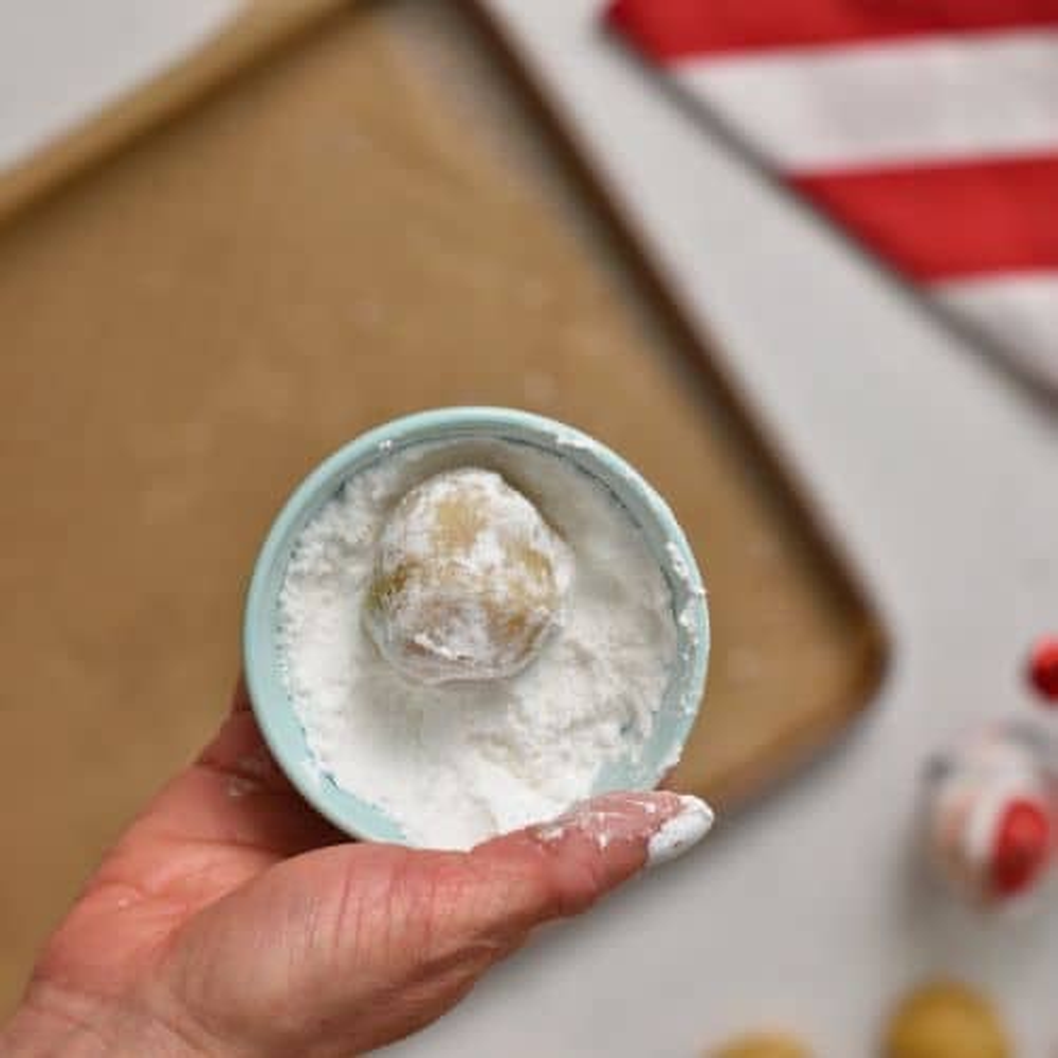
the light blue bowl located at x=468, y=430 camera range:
429 mm.
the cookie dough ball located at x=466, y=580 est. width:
37 mm.
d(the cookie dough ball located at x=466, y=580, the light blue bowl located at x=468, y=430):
31 mm.
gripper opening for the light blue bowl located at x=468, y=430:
88 mm.
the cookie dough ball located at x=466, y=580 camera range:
416 mm.
